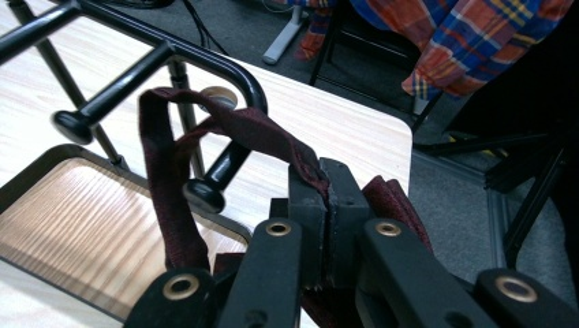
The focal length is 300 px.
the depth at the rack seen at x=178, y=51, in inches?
4.7
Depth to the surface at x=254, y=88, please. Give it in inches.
3.9
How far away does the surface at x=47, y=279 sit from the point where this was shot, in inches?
8.1
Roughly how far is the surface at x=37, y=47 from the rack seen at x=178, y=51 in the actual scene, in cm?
10.5
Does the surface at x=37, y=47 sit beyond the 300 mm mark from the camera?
no
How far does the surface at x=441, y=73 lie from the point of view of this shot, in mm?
811
